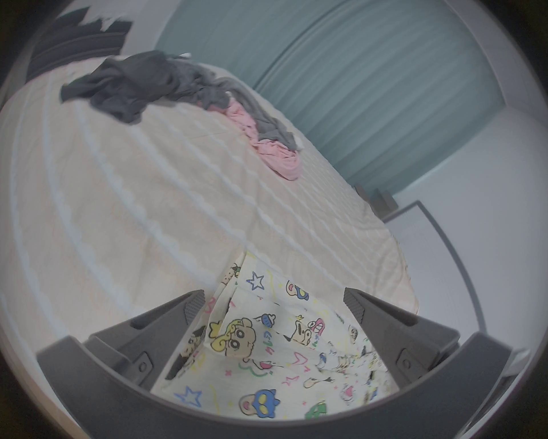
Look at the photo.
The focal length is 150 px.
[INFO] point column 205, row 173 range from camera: 239 mm
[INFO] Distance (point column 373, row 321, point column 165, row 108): 477 mm
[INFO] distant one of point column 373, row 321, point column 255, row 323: Point column 255, row 323
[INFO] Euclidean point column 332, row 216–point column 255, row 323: 444 mm
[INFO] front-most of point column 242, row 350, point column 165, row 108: Point column 242, row 350
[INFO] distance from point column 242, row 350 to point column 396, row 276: 716 mm
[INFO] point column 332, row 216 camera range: 501 mm
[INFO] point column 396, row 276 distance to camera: 514 mm
